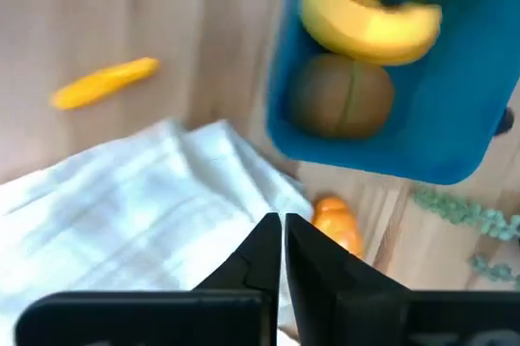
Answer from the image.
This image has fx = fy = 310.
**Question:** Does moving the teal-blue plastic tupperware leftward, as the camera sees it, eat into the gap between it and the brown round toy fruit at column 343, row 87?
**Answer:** Yes

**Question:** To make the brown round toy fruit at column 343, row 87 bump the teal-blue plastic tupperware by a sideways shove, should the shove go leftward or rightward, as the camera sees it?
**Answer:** Rightward

